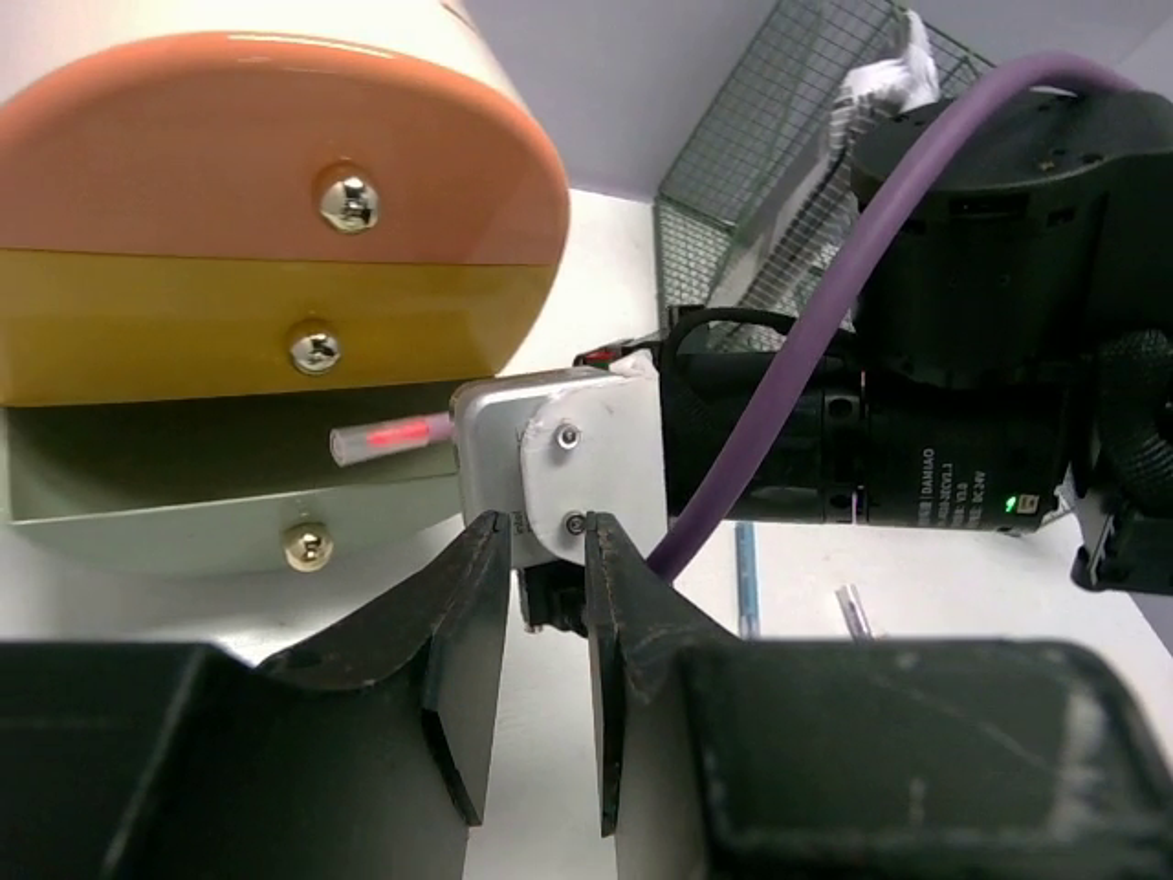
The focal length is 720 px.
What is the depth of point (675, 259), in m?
0.693
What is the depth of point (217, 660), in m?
0.037
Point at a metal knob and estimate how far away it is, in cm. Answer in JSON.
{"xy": [349, 206], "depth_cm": 23.8}
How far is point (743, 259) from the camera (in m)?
0.570
